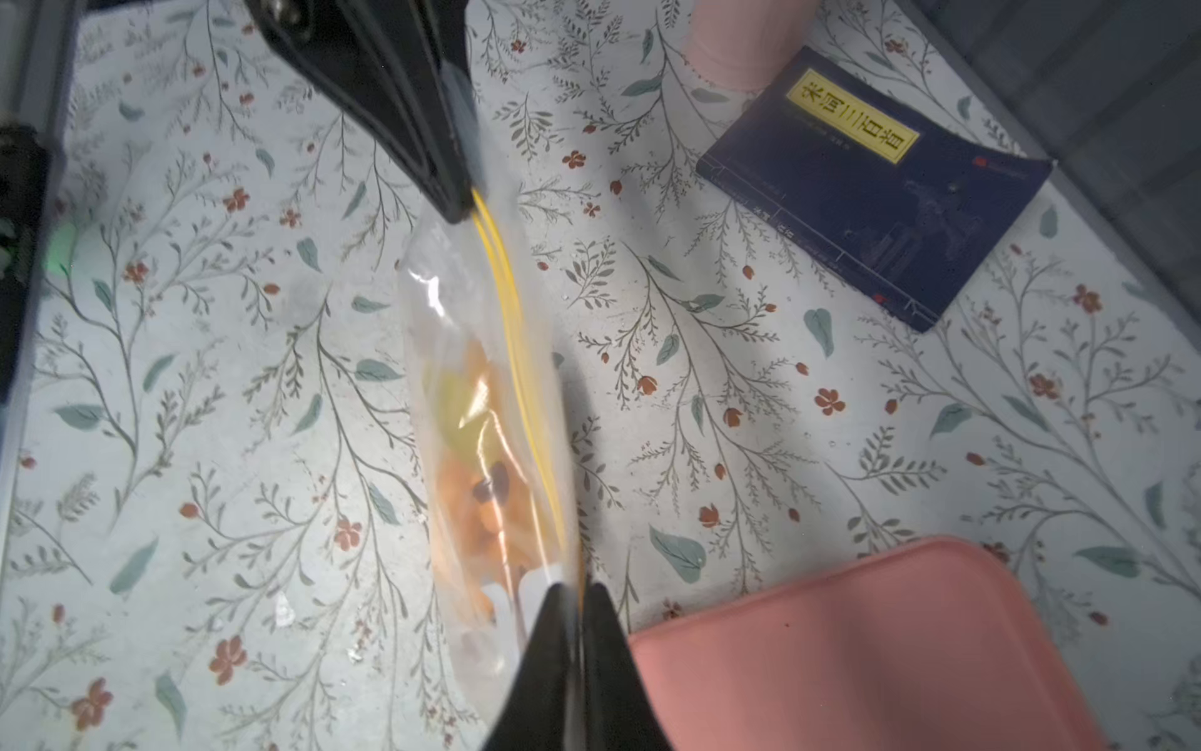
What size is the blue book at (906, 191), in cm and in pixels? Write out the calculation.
Real size ≈ 17.7 cm
Edge pixels: (766, 89), (989, 251)
Apparent size = √((989 − 766)² + (251 − 89)²) = 276 px
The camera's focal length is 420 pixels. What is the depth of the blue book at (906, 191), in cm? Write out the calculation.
Depth = focal length × real size ÷ apparent size = 420 × 17.7 ÷ 276 = 26.9 cm
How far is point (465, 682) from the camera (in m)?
0.204
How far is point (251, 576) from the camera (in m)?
0.220
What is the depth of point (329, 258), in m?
0.285
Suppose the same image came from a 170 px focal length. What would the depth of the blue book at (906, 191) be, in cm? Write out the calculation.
Depth = focal length × real size ÷ apparent size = 170 × 17.7 ÷ 276 = 10.9 cm
